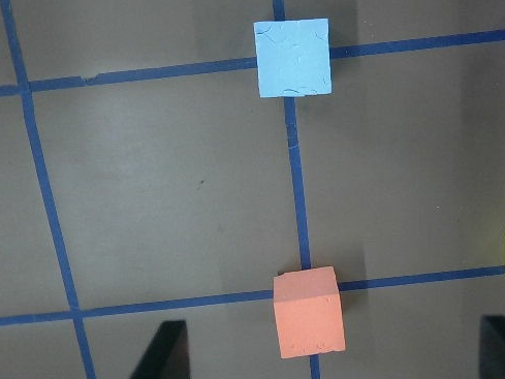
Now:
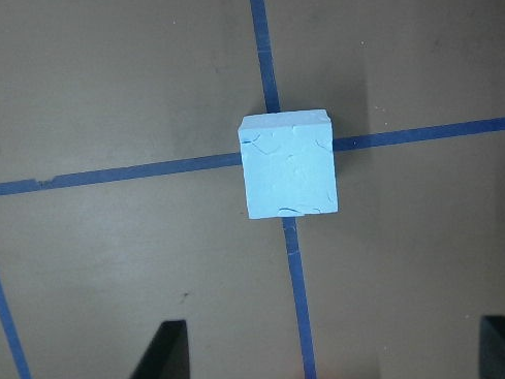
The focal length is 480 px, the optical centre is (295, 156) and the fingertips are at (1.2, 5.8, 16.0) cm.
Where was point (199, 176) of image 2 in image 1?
[218, 77]
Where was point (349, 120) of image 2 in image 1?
[342, 32]
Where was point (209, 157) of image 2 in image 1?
[226, 61]
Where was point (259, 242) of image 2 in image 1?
[265, 136]
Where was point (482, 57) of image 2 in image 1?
out of view
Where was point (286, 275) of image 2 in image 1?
[287, 166]
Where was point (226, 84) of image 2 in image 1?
out of view
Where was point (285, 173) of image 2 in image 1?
[290, 59]
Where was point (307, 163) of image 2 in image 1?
[307, 52]
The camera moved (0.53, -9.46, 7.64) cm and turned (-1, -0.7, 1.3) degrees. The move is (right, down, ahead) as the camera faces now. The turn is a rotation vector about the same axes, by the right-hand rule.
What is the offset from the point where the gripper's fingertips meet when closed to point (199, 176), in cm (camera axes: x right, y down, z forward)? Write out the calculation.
Match in image 1: (218, 77)
Lens distortion: small
With the camera's turn undone = (218, 77) rotated by (1, 0.7, -1.3) degrees = (222, 70)
Parallax in y = 70 - 176 = -106 px
Pixels from centre = 70 - 156 = -86 px
Depth = (focal length * move down - pixels from centre * move ahead) / parallax = (480 * (-9.46) - (-86) * 7.64) / (-106) = (-4540.8 - (-657.04)) / (-106) = -3883.76 / (-106) = 36.6 cm
Right of the camera = (x - centre x) * depth / focal length = (199 - 295) * 36.6 / 480 = -7.3 cm
Down from the camera = (y - centre y) * depth / focal length = (176 - 156) * 36.6 / 480 = 1.5 cm
From the fingertips = (right, down, depth) - fingertips = (-7.3, 1.5, 36.6) - (1.2, 5.8, 16.0) = (-8.5, -4.3, 20.6) cm
Would closing now pinch that exact spot? no
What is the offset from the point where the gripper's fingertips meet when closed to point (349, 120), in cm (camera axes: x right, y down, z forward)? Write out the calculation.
Match in image 1: (342, 32)
Lens distortion: small
With the camera's turn undone = (342, 32) rotated by (1, 0.7, -1.3) degrees = (345, 22)
Parallax in y = 22 - 120 = -98 px
Pixels from centre = 22 - 156 = -134 px
Depth = (focal length * move down - pixels from centre * move ahead) / parallax = (480 * (-9.46) - (-134) * 7.64) / (-98) = (-4540.8 - (-1023.76)) / (-98) = -3517.04 / (-98) = 35.9 cm
Right of the camera = (x - centre x) * depth / focal length = (349 - 295) * 35.9 / 480 = 4.0 cm
Down from the camera = (y - centre y) * depth / focal length = (120 - 156) * 35.9 / 480 = -2.7 cm
From the fingertips = (right, down, depth) - fingertips = (4.0, -2.7, 35.9) - (1.2, 5.8, 16.0) = (2.8, -8.5, 19.9) cm
Would closing now pinch that exact spot? no
